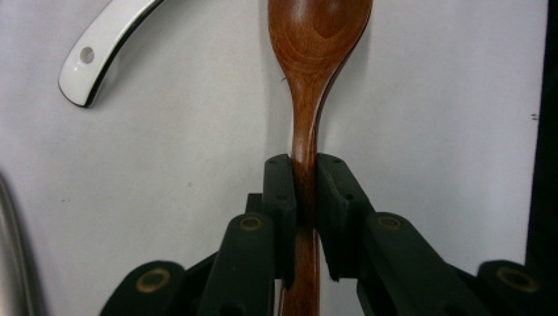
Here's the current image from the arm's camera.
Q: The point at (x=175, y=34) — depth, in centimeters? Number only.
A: 12.1
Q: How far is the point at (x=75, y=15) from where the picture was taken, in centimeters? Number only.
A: 12.0
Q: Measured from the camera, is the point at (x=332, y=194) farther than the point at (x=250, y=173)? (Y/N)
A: N
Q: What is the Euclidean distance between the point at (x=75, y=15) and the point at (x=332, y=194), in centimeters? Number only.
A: 13.0
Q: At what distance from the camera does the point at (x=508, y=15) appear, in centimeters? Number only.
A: 12.6
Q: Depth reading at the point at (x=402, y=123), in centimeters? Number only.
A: 12.1
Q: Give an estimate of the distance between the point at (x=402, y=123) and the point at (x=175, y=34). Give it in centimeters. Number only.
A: 10.3
